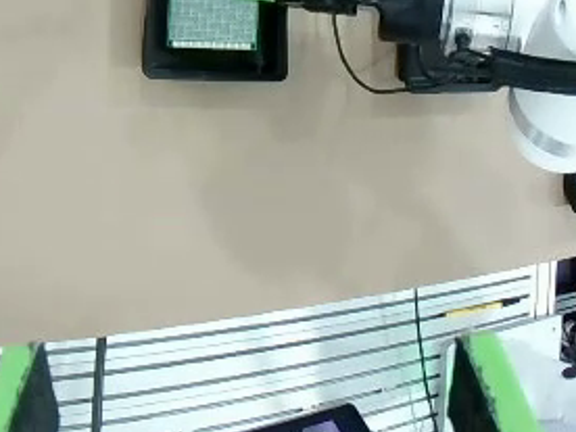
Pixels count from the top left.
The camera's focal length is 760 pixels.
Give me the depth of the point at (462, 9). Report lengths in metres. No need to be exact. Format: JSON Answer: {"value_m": 0.56}
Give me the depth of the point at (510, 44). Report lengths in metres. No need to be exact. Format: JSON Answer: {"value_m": 0.56}
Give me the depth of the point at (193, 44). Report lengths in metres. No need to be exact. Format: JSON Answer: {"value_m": 0.63}
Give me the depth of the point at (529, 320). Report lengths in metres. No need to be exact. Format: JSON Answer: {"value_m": 1.13}
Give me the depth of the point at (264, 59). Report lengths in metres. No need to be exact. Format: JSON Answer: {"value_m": 0.68}
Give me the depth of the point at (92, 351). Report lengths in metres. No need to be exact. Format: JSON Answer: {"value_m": 0.78}
